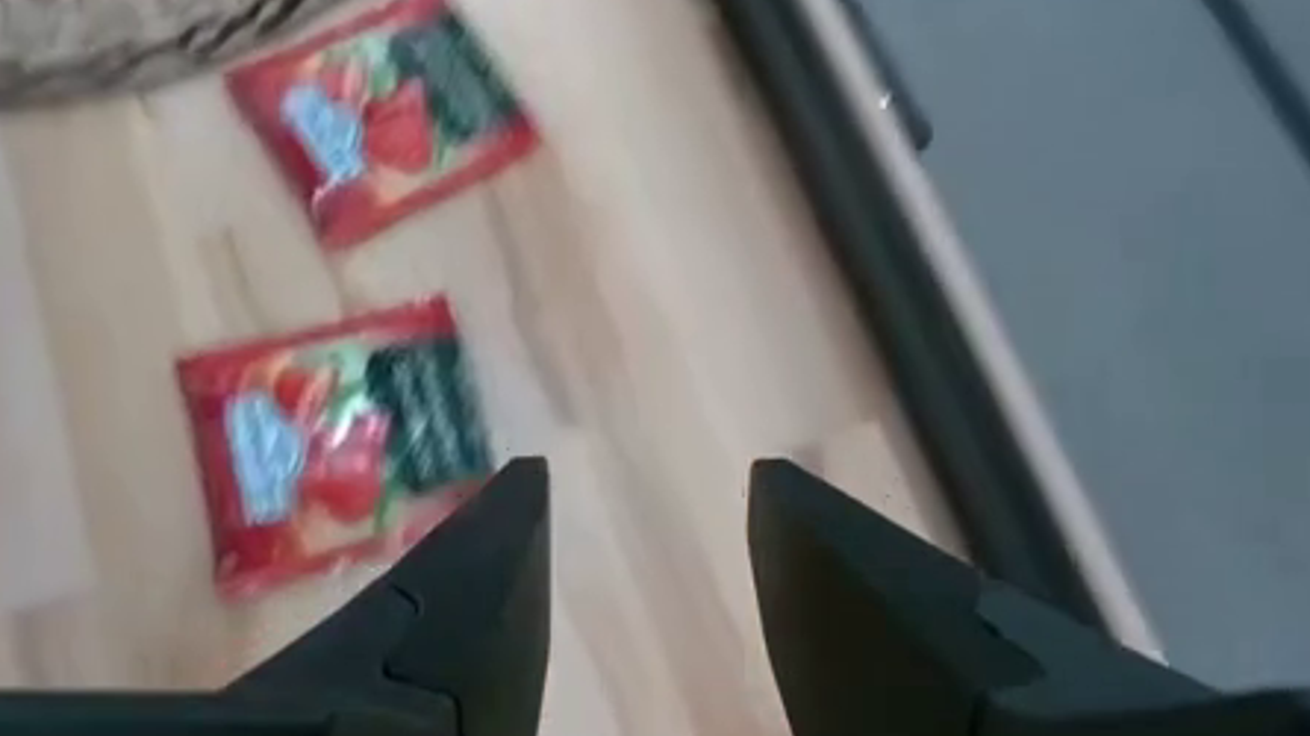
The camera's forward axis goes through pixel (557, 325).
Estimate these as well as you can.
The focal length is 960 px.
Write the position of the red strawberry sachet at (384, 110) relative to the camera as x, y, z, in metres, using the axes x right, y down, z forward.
[-0.053, -0.066, 0.287]
